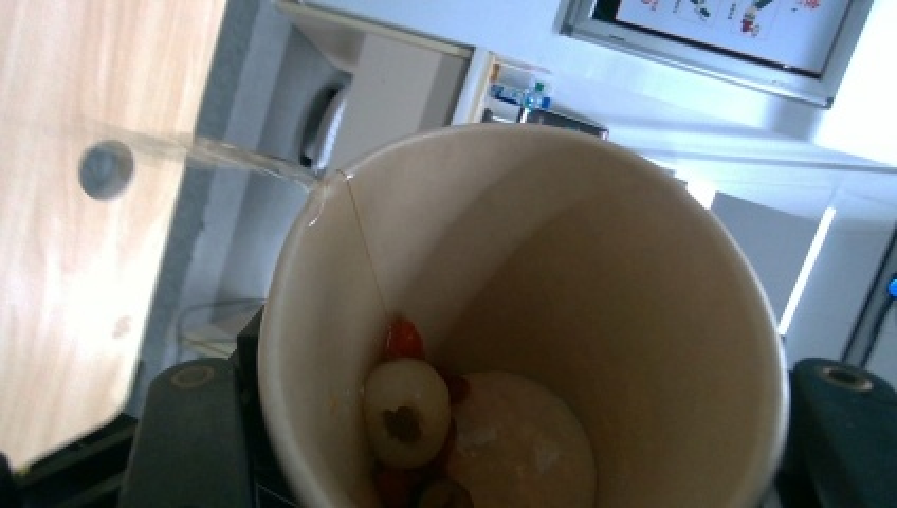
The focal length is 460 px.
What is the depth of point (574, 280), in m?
0.114
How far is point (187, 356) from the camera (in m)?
1.595
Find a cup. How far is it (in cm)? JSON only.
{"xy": [614, 263], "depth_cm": 9.7}
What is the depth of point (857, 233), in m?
1.996
